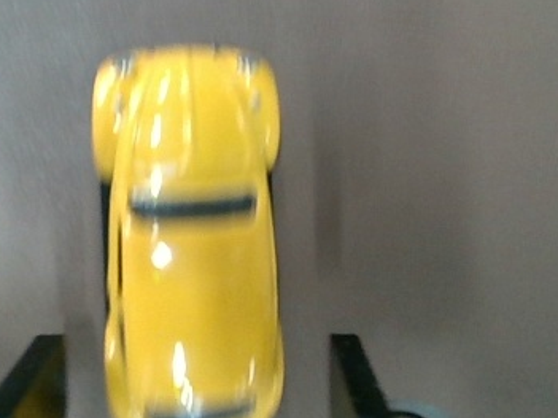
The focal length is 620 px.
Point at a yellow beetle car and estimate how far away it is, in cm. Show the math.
Pixel: (186, 118)
Edges: (107, 262), (276, 259)
Span in pixels = √((276 − 107)² + (262 − 259)²) = 169 px
Actual span ≈ 3.7 cm
Depth = focal length × actual span / span in pixels = 620 × 3.7 / 169 = 13.6 cm
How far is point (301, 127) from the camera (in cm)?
17.2
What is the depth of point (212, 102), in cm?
13.2
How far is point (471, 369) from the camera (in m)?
0.181
